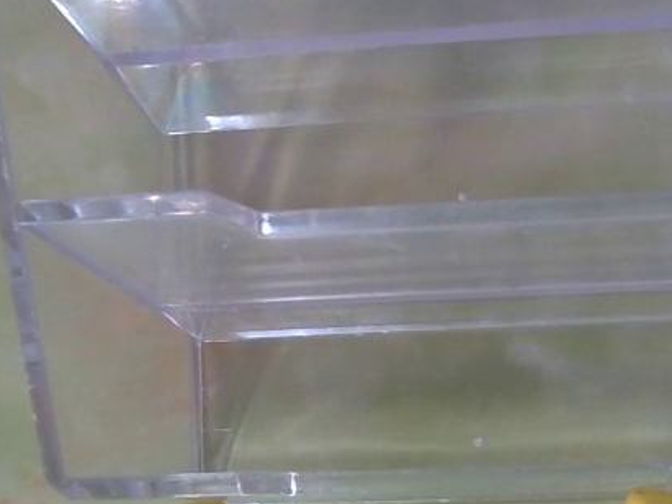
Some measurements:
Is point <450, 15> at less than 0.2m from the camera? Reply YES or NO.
YES.

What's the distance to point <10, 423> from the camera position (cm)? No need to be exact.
Approximately 13cm.

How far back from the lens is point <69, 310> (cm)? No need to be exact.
Approximately 13cm.

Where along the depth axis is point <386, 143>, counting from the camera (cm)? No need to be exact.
Approximately 12cm.

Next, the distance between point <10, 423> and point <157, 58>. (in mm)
Approximately 76mm.

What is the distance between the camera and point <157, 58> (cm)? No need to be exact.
Approximately 13cm.

